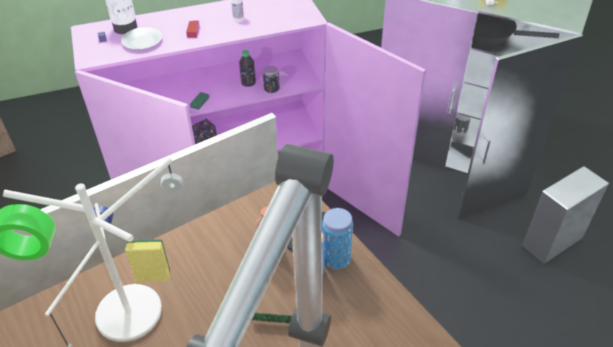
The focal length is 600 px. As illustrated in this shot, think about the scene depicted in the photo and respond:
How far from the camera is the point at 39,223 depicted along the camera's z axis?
1111mm

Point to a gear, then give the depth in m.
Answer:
(171, 183), 1.220 m

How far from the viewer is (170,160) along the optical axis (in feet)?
3.919

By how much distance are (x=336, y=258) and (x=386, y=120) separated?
0.955 meters

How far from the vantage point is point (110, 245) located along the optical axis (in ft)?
5.339

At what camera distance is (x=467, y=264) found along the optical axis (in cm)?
249.4

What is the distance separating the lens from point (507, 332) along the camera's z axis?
226.3cm

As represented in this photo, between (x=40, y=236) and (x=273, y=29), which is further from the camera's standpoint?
(x=273, y=29)

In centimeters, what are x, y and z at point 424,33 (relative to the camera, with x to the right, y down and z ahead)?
(48.8, -57.8, 248.0)

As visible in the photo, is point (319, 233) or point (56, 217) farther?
point (56, 217)

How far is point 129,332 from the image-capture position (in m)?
1.333

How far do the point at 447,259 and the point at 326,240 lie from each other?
4.114 feet

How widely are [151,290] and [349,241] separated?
480 millimetres

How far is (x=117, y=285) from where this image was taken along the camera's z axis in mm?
1292

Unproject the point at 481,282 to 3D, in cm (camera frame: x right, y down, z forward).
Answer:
(70.6, 44.0, 242.9)

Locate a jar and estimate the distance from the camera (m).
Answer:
[337,238], 1.379 m

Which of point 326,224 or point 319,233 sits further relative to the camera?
point 326,224

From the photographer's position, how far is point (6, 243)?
1.142 m

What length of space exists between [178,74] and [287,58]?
46.4cm

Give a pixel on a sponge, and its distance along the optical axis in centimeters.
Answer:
[148,260], 111.9 centimeters
